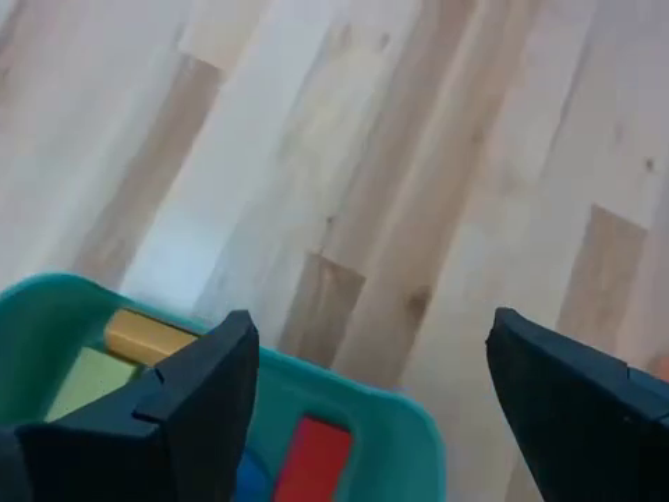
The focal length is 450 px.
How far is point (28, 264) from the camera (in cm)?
25.4
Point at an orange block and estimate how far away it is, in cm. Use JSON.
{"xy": [148, 336], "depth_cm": 22.8}
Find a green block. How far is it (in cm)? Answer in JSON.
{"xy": [89, 386], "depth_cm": 23.3}
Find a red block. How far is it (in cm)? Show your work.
Location: (314, 456)
Endpoints: (287, 457), (339, 475)
Size in the image = √((339 - 287)² + (475 - 457)²) = 55 px
True size ≈ 3.0 cm
Depth = focal length × true size / size in the image = 450 × 3.0 / 55 = 24.5 cm
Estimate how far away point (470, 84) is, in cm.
31.6
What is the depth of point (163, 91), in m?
0.279
